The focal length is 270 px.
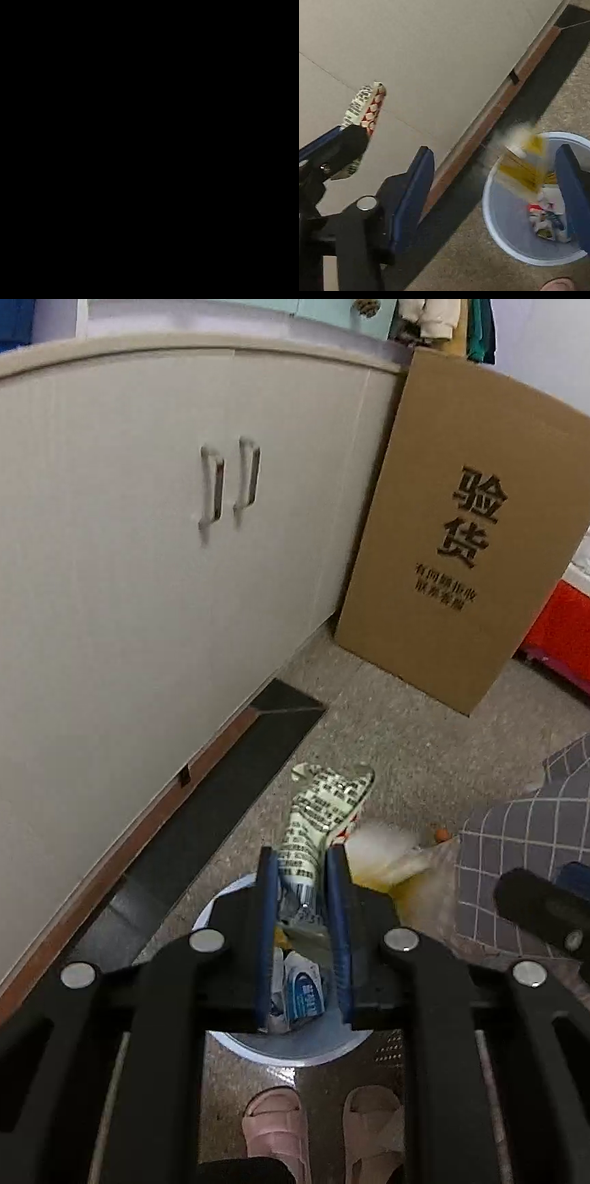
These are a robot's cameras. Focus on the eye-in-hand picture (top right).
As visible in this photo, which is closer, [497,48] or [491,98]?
[497,48]

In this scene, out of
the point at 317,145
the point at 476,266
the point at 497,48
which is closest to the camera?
the point at 317,145

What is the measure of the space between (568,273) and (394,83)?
62.2cm

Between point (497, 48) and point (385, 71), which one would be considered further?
point (497, 48)

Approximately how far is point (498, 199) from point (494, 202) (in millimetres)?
19

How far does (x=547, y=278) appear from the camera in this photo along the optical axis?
0.621 m

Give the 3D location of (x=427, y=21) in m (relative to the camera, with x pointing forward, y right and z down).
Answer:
(0.497, -0.040, -0.243)

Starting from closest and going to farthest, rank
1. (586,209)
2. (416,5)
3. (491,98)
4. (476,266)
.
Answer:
(586,209)
(416,5)
(476,266)
(491,98)

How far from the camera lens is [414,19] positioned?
47.9 cm

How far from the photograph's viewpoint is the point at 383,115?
57.0cm

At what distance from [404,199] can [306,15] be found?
0.393 metres

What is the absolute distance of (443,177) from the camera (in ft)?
2.773

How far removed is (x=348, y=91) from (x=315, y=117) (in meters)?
0.082

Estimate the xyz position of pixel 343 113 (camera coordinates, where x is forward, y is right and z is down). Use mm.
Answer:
(503, -200, -54)

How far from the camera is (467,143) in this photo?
828mm

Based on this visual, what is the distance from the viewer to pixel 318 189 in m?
0.116

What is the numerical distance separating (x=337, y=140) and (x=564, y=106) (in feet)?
2.340

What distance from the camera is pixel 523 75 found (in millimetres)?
811

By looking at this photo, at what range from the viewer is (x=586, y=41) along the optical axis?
72.8cm

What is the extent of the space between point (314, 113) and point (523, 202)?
0.500 metres

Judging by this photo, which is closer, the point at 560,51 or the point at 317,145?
the point at 317,145

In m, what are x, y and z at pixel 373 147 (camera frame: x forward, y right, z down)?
(0.604, -0.162, 0.010)

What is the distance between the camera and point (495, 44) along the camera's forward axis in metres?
0.658
